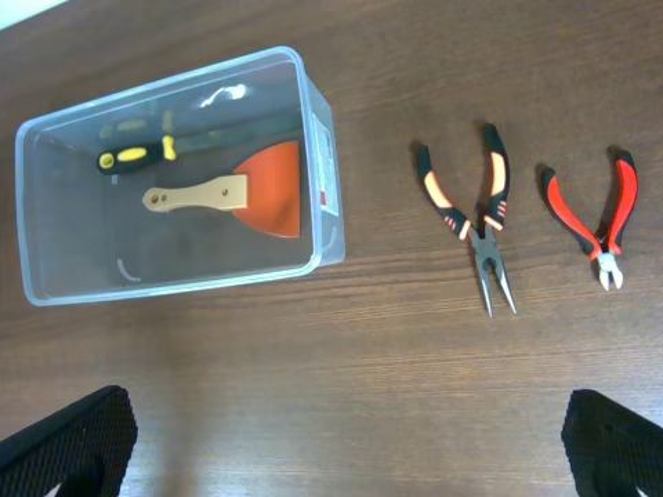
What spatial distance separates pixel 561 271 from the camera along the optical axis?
371 millimetres

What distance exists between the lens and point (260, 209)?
455 mm

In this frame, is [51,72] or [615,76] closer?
[615,76]

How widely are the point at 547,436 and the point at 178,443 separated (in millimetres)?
375

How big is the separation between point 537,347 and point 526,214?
11.4cm

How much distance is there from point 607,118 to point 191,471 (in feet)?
1.750

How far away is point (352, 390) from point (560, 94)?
1.070 ft

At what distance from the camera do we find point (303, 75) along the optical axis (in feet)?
1.166

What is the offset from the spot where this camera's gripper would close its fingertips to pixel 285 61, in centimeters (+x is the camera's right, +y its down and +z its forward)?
(-4.0, -18.6, 26.8)

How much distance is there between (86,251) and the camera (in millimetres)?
508

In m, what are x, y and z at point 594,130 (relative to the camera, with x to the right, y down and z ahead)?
(0.222, -0.100, 0.367)

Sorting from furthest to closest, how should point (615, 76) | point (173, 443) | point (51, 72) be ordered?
point (51, 72)
point (173, 443)
point (615, 76)

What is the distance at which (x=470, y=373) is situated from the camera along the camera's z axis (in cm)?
39.3

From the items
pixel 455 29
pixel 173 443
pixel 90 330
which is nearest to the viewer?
pixel 455 29

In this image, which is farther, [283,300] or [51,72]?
[51,72]

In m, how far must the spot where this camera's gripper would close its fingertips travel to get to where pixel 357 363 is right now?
0.343

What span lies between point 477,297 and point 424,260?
57 mm

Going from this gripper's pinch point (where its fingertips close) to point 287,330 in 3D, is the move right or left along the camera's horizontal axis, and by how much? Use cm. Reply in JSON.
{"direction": "left", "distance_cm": 4.7}

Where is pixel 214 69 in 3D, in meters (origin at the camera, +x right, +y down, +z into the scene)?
(-0.096, -0.148, 0.373)

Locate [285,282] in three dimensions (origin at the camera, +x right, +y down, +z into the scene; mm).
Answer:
(-47, 34, 459)

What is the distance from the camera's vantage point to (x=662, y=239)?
34.7cm

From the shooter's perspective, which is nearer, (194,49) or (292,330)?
(292,330)

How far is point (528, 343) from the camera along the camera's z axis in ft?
1.239

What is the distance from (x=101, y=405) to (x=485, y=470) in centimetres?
38.5

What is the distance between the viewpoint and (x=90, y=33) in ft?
1.863

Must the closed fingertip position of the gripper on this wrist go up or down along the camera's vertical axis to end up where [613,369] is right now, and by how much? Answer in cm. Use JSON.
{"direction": "down", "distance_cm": 6.4}

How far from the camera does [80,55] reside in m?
0.572
